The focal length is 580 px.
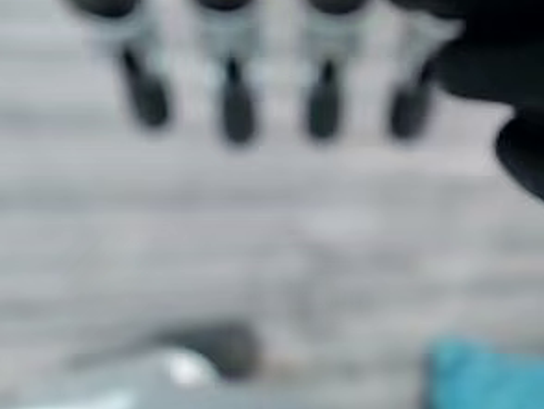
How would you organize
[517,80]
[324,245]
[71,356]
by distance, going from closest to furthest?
[517,80] → [71,356] → [324,245]

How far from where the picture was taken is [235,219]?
1.902ft

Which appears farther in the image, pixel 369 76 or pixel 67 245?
pixel 369 76

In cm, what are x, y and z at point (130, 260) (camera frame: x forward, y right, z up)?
(55.0, -13.3, -5.3)

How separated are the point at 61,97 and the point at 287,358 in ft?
1.087

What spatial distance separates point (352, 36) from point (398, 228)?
0.475 m

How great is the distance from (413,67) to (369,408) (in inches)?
18.22

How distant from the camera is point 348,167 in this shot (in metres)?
0.618

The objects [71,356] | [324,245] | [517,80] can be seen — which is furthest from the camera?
[324,245]

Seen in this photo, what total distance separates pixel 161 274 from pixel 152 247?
0.028 meters

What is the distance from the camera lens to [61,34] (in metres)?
0.584

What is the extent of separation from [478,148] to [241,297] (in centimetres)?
32.3

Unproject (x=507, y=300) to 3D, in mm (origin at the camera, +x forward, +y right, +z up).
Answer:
(627, 262, -107)

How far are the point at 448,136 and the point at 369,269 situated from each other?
184 mm

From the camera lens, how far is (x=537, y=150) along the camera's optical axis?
0.290 feet

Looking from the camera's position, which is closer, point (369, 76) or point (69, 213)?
point (69, 213)

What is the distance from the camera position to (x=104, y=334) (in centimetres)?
53.1

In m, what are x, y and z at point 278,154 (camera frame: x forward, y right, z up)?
(0.604, 0.007, 0.051)

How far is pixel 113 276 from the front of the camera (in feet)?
1.782

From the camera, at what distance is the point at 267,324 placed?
1.850 feet

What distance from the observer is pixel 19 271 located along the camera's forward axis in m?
0.528

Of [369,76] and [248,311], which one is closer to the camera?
[248,311]

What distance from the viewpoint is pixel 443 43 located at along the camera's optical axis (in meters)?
0.083
